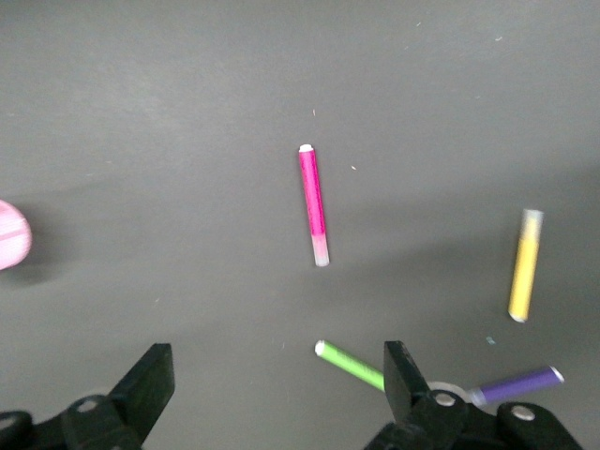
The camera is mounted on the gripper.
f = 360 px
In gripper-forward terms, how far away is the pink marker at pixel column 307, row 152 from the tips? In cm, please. 23.4 centimeters
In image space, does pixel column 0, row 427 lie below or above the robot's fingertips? Below
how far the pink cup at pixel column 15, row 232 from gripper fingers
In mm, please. 383 millimeters
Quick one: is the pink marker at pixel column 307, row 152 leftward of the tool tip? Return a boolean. False
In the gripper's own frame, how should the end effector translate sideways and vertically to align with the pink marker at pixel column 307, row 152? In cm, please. 1.4 centimeters to the right / 12.4 centimeters up
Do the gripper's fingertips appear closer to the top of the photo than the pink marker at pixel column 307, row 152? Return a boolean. False
